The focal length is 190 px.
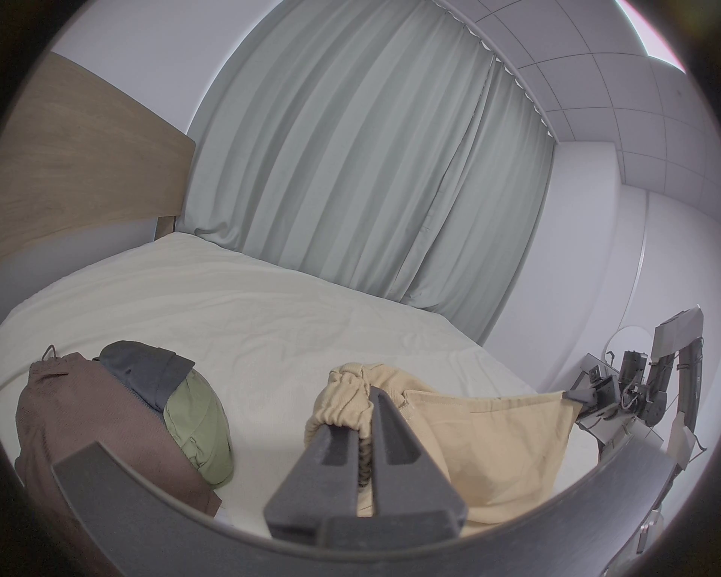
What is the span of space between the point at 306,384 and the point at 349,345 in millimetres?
231

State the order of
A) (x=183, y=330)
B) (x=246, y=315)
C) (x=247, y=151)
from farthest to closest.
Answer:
1. (x=247, y=151)
2. (x=246, y=315)
3. (x=183, y=330)

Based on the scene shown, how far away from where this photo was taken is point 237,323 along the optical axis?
43.2cm

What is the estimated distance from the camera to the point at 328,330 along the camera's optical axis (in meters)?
0.611

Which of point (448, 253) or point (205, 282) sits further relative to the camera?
point (448, 253)

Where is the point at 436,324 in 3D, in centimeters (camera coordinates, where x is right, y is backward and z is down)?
(51.8, -125.8, 24.0)

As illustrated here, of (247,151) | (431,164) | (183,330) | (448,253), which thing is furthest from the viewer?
(448,253)

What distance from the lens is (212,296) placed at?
0.469 meters

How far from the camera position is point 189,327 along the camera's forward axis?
1.079ft

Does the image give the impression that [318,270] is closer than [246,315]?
No

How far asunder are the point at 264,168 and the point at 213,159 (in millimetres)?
271

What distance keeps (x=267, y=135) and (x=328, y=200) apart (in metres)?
0.487

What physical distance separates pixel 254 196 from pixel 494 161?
69.01 inches

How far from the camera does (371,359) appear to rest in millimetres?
550

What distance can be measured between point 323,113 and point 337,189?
1.478 feet

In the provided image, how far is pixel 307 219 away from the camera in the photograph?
1.028 m

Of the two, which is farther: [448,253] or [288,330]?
[448,253]

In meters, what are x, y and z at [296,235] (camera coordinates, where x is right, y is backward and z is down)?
(-0.356, -1.042, -0.298)

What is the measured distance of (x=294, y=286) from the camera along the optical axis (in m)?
0.842

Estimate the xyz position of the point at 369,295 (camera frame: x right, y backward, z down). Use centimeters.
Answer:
(6.0, -126.0, 4.5)

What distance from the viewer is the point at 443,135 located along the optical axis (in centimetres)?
104.0

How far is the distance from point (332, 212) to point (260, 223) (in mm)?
409

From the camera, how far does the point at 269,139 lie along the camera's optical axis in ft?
2.604
